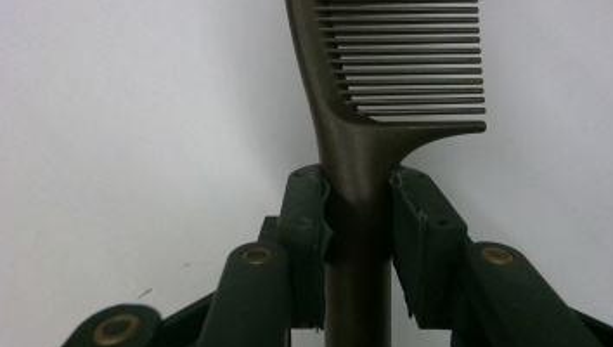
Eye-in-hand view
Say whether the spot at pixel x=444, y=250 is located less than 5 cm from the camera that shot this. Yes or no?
no

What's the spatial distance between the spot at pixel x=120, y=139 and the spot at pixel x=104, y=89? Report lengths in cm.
2.2

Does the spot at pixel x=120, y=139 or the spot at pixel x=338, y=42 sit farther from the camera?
spot at pixel x=120, y=139

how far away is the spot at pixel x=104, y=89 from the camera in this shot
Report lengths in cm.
15.4

